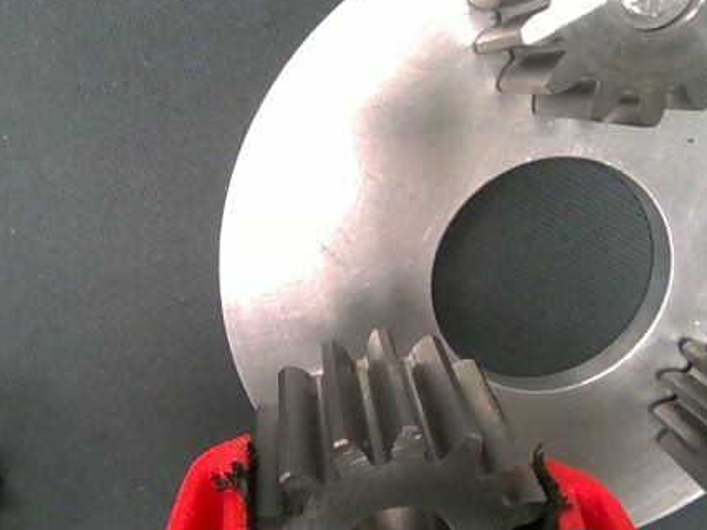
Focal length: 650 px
distance from camera to point (663, 363) (centimeters) = 15
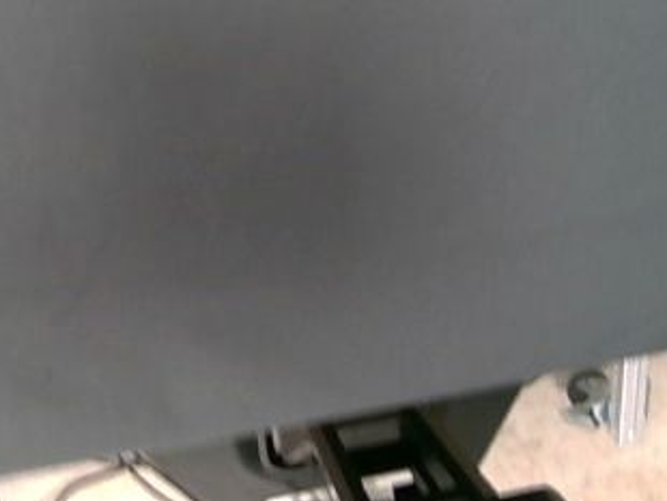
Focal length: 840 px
distance from camera to point (358, 67) (centimeters) = 26
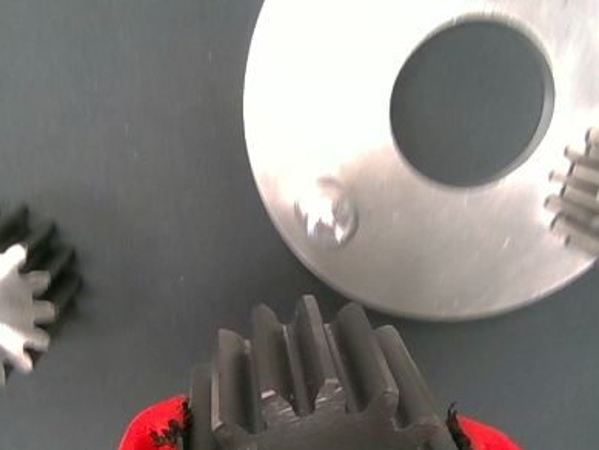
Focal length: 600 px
distance from camera to point (68, 219) (centimeters) = 19
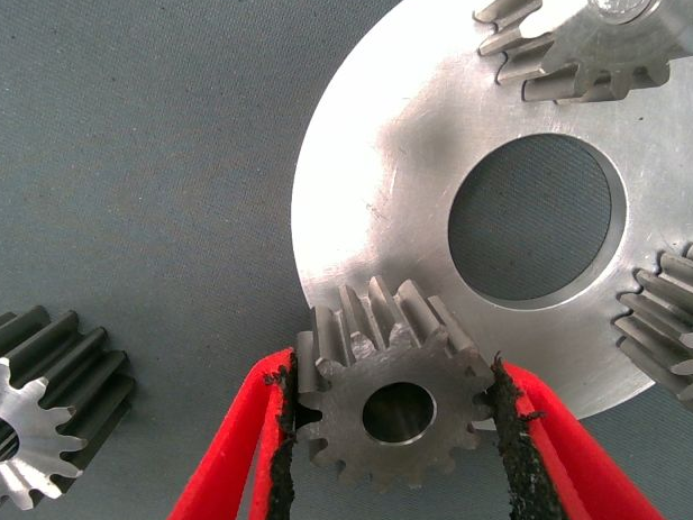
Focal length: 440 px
distance from camera to the smaller gear at pixel (393, 408) (centimeters) = 9
